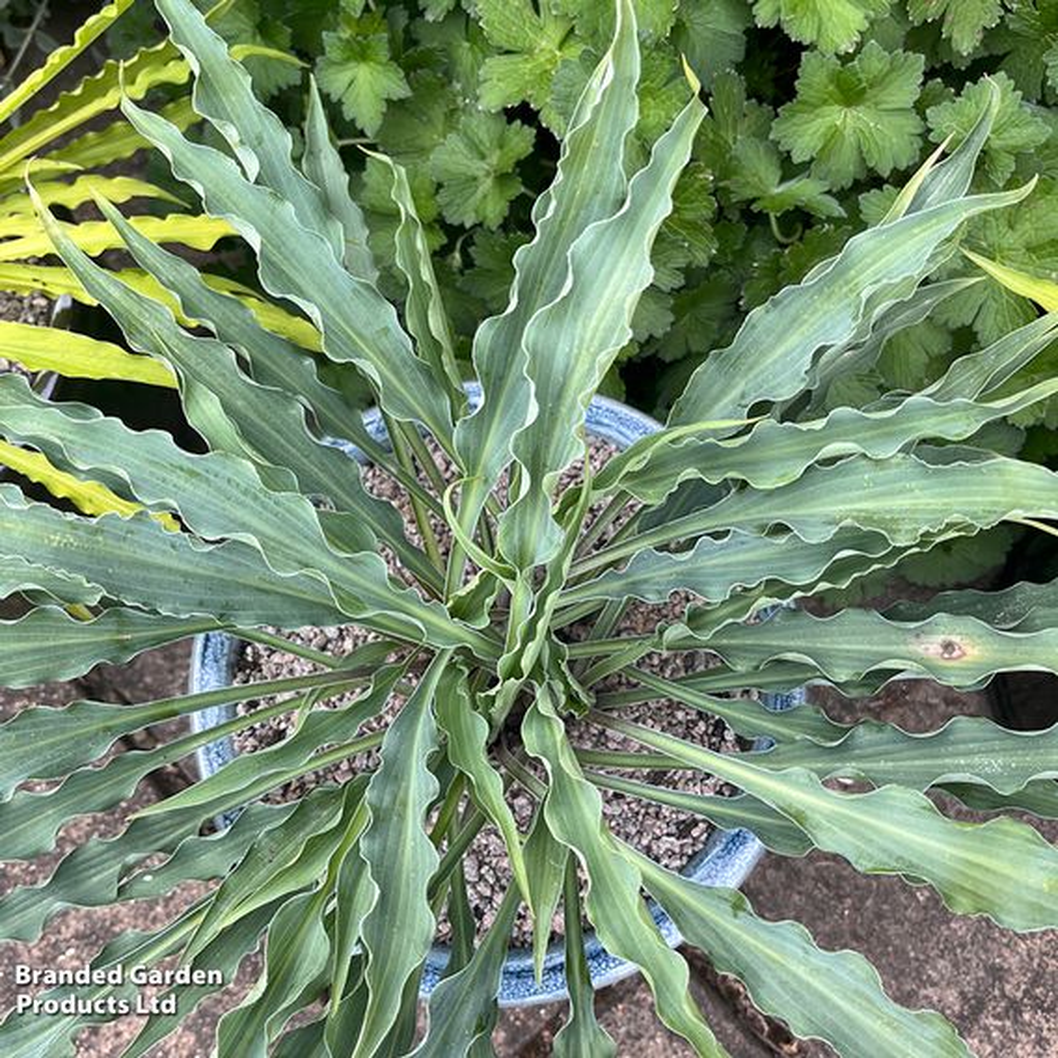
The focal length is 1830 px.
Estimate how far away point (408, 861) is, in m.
0.760
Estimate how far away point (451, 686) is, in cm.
81.9
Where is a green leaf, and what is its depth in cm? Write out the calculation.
Position in the image: (585, 339)
Endpoints: (507, 556), (693, 101)
Size in the image = √((693 - 507)² + (556 - 101)²) = 492 px
Actual size ≈ 20.9 cm
Distance = focal length × actual size / size in the image = 1830 × 20.9 / 492 = 77.7 cm
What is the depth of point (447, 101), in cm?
103.6
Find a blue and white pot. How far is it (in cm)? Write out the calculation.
Position in the image: (520, 976)
Endpoints: (352, 451), (671, 943)
Size in the image = √((671 - 352)² + (943 - 451)²) = 586 px
Actual size ≈ 30.1 cm
Distance = focal length × actual size / size in the image = 1830 × 30.1 / 586 = 94.0 cm
